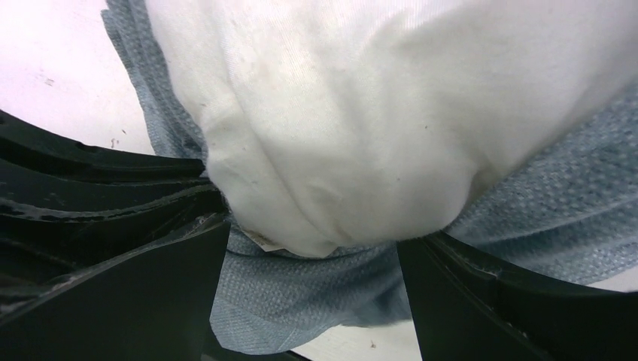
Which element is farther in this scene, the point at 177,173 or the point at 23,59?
the point at 23,59

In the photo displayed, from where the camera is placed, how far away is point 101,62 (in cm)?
27.9

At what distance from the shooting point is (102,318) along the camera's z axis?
0.208ft

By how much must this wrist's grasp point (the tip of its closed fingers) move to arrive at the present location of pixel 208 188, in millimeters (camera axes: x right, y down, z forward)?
(-51, -14, 14)

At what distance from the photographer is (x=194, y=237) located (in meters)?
0.110

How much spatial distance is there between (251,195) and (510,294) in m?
0.088

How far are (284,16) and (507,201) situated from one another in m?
0.082

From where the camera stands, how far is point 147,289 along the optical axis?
0.080 metres

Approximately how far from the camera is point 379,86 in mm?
79

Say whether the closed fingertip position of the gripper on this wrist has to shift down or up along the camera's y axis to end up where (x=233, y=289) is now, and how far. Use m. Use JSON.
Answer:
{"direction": "down", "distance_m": 0.043}

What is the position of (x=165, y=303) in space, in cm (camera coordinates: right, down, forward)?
(-4.2, 3.4, 9.0)

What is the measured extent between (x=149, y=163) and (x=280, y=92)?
95mm

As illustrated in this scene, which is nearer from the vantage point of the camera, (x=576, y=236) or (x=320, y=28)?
(x=320, y=28)

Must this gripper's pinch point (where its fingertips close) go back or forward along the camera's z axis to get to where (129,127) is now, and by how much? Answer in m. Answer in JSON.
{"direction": "forward", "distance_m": 0.132}

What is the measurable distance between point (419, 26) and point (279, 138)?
45 millimetres

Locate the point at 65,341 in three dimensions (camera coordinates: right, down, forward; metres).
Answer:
(-0.044, 0.028, 0.056)

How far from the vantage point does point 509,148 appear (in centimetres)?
8.0

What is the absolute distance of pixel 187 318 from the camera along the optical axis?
0.106m

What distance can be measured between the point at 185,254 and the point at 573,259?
153 mm

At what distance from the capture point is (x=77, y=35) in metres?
0.280

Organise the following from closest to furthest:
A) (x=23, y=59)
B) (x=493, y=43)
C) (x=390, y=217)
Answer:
(x=493, y=43)
(x=390, y=217)
(x=23, y=59)

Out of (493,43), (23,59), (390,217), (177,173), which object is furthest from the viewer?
(23,59)

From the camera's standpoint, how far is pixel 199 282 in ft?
0.382

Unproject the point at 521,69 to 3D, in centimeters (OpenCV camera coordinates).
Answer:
(4.3, -2.3, 6.8)

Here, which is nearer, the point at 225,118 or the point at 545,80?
the point at 545,80

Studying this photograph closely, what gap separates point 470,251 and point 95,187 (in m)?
0.131

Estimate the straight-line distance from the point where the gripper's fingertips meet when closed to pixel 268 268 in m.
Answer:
0.046
